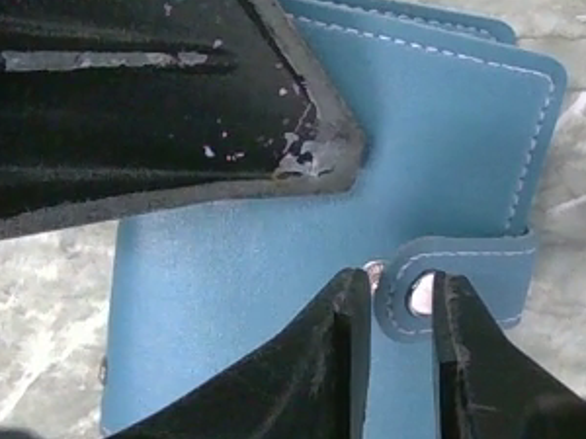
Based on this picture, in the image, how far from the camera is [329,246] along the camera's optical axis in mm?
170

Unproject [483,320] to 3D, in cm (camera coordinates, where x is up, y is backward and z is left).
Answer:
(-1.5, -12.0, -2.7)

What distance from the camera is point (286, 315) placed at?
17.6cm

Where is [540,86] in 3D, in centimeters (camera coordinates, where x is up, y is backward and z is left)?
(2.5, -15.6, -4.7)

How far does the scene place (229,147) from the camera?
14.0 cm

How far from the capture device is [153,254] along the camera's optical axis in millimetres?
174

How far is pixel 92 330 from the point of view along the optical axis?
20.1cm

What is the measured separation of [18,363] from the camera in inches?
8.10

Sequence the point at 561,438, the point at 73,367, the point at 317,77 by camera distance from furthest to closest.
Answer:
1. the point at 73,367
2. the point at 317,77
3. the point at 561,438

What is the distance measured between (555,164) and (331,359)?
0.253ft

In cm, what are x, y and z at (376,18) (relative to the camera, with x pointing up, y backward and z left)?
(3.7, -15.4, -1.5)

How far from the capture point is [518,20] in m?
0.168

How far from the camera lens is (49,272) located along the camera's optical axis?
7.73 inches

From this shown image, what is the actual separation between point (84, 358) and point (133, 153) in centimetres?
8.6

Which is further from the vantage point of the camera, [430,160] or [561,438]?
[430,160]

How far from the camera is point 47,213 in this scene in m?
0.124

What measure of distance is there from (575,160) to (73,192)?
0.106 meters

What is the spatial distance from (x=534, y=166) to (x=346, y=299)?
0.160ft

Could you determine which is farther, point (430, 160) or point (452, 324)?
point (430, 160)

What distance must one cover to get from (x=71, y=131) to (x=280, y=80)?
0.033m

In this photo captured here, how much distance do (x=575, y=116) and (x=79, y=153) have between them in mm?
103

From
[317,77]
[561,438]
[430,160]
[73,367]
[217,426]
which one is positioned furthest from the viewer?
[73,367]
